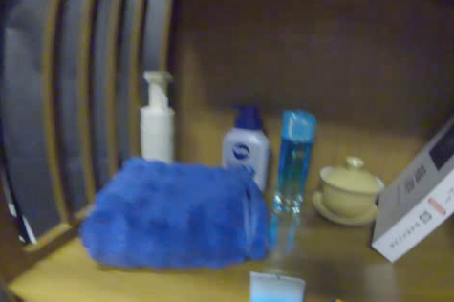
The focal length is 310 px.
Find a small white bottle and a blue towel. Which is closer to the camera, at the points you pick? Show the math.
Small white bottle: at (244, 144), depth ~ 38.8 cm
Blue towel: at (181, 214), depth ~ 25.6 cm
Depths: 25.6 < 38.8
Closer to the camera: blue towel
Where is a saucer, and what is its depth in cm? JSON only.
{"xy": [367, 216], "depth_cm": 35.7}
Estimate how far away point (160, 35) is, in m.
0.387
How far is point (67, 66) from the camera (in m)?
0.439
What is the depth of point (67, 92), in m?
0.458
